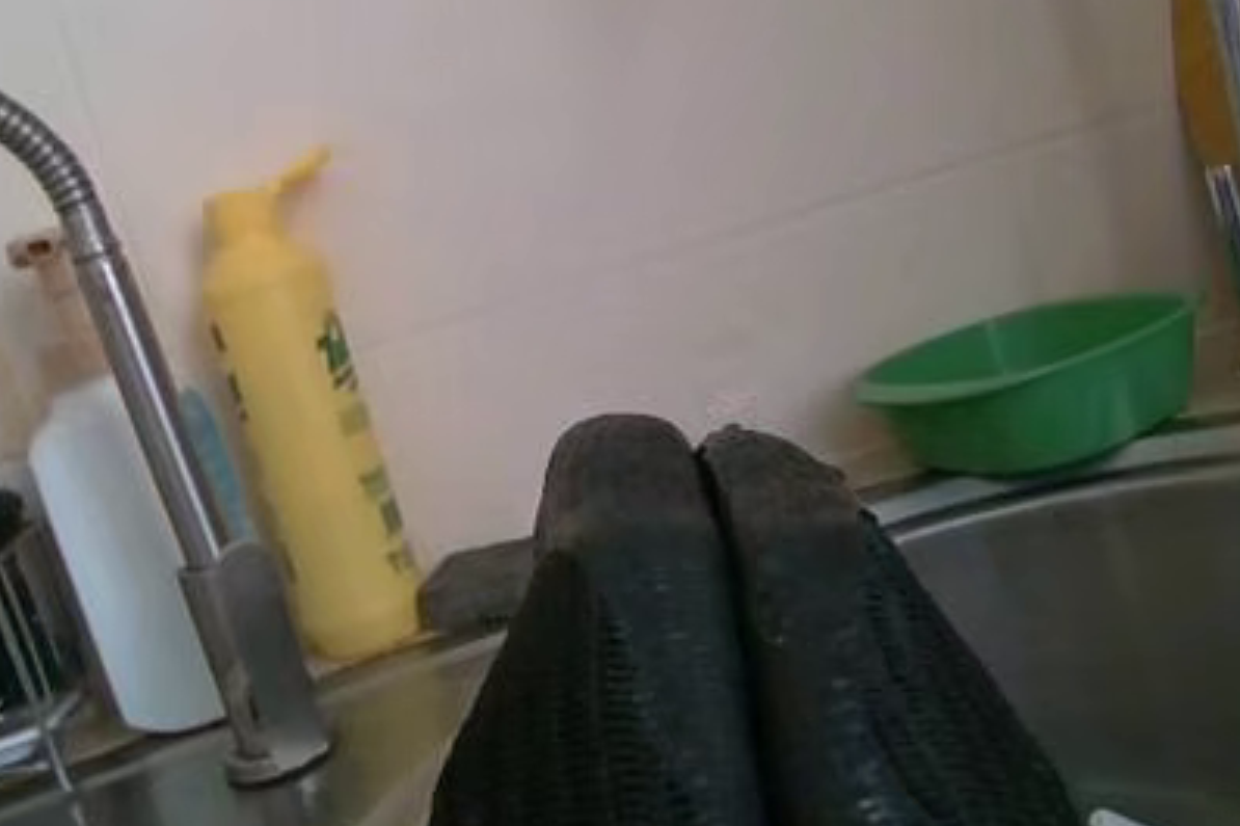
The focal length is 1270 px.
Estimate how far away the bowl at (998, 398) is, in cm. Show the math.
Real size ≈ 12.1 cm
Opposite edges: (889, 426), (1192, 351)
Size in the image = √((1192 − 889)² + (426 − 351)²) = 312 px
Depth = focal length × real size / size in the image = 1270 × 12.1 / 312 = 49.3 cm
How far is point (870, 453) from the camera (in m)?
0.566
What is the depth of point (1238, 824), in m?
0.440
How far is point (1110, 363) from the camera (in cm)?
47.9
